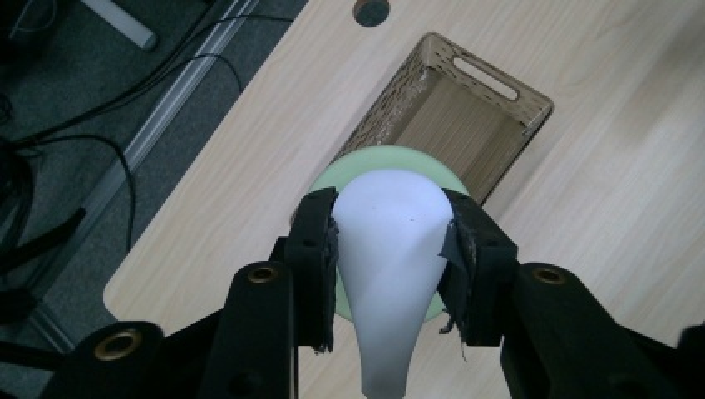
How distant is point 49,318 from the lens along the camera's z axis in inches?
49.41

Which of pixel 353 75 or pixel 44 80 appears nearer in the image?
pixel 353 75

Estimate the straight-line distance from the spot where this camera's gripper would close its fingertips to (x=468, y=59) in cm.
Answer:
33.5

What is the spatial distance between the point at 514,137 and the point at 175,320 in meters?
0.499

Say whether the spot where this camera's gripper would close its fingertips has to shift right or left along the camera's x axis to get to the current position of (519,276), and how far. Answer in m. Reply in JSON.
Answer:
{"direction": "right", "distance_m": 0.025}

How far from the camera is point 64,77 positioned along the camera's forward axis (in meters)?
1.347

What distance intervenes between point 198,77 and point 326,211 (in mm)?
1336

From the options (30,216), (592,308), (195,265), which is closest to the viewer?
(592,308)

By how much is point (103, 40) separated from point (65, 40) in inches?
6.39

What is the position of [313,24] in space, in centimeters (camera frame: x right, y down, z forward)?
(-5.4, -24.3, 49.7)

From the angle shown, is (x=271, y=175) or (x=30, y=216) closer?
(x=271, y=175)

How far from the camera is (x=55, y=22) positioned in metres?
1.370

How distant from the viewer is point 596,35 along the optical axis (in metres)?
0.430

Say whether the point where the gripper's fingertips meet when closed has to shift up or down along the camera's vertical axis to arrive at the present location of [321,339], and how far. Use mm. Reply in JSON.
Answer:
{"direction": "down", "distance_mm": 25}

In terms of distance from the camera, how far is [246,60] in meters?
1.229

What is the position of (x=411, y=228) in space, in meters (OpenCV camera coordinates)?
(0.015, 0.007, 0.094)

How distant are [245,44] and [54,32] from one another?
785 millimetres

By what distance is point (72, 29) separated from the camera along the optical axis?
135.6 cm

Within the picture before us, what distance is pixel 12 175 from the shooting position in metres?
1.268

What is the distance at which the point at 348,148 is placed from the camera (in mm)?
403

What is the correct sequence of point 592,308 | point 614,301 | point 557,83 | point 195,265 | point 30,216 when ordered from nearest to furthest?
point 592,308 → point 614,301 → point 557,83 → point 195,265 → point 30,216

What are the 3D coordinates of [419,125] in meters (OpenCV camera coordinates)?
(0.084, -0.093, 0.454)

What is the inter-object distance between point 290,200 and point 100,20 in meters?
1.395

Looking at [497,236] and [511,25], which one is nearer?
[497,236]

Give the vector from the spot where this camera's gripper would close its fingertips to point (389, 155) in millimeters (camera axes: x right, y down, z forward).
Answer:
(7, -27, 47)

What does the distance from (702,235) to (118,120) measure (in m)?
1.551

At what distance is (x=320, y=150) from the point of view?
47.6 cm
